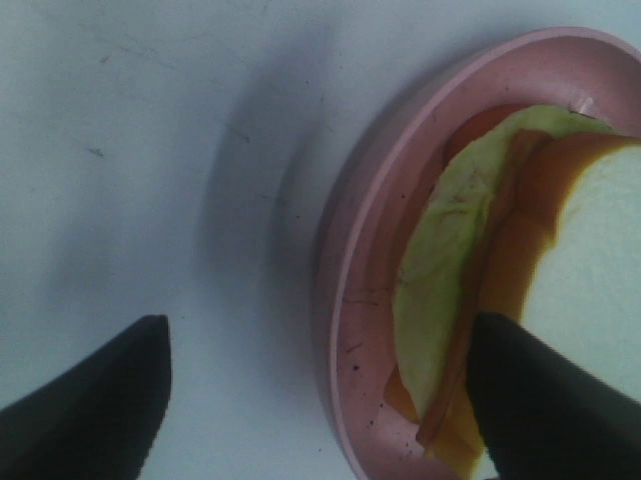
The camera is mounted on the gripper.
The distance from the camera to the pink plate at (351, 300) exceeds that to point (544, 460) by 4.1 inches.
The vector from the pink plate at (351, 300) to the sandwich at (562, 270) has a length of 3.0 inches.
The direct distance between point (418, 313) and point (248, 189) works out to 3.1 inches.
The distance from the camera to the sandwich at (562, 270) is 6.8 inches.
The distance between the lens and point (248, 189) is 6.6 inches.
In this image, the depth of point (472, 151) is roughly 7.0 inches.
